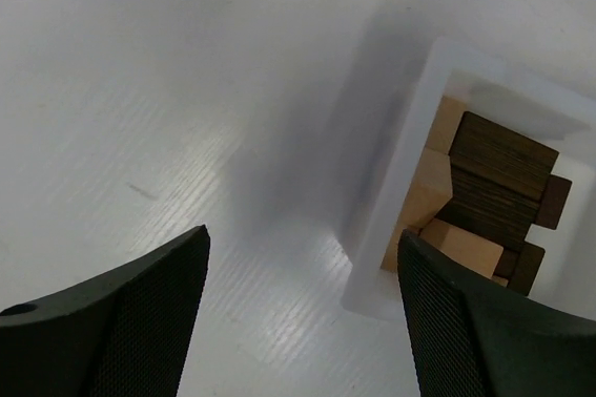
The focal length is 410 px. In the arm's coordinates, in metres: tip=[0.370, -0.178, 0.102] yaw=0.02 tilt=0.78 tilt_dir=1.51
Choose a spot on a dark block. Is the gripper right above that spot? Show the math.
Dark block: pixel (490, 151)
Spot straight below the gripper: (294, 202)
Error right in the image ≈ 0.104 m
Error up in the image ≈ 0.032 m
Image right, in the arm's axes = (cos(yaw), sin(yaw)) = (cos(0.02), sin(0.02)) = (1.000, 0.020)
Image up, in the arm's axes = (-sin(yaw), cos(yaw)) = (-0.020, 1.000)
Move = error right × image right + error up × image up = 0.104 × (1.000, 0.020) + 0.032 × (-0.020, 1.000) = (0.103, 0.034) m
Target = tip + move = (0.370, -0.178) + (0.103, 0.034) = (0.473, -0.144) m
Length of the move = √(0.103² + 0.034²) = 0.108 m
Lined up (within 0.02 m)? 0.108 ≥ 0.02, so no
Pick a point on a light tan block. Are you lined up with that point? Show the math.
Light tan block: pixel (469, 249)
Spot straight below the gripper: (294, 202)
Error right in the image ≈ 0.080 m
Error up in the image ≈ -0.014 m
Image right, in the arm's axes = (cos(yaw), sin(yaw)) = (cos(0.02), sin(0.02)) = (1.000, 0.020)
Image up, in the arm's axes = (-sin(yaw), cos(yaw)) = (-0.020, 1.000)
Move = error right × image right + error up × image up = 0.080 × (1.000, 0.020) + (-0.014) × (-0.020, 1.000) = (0.080, -0.012) m
Target = tip + move = (0.370, -0.178) + (0.080, -0.012) = (0.450, -0.190) m
Length of the move = √(0.080² + (-0.012)²) = 0.081 m
Lined up (within 0.02 m)? 0.081 ≥ 0.02, so no
